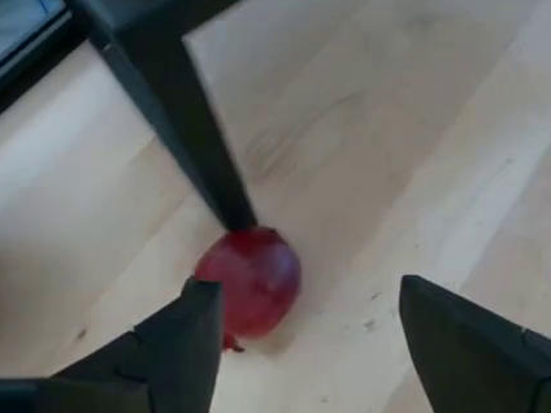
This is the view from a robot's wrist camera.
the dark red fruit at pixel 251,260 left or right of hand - left
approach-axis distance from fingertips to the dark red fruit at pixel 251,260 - 57 mm
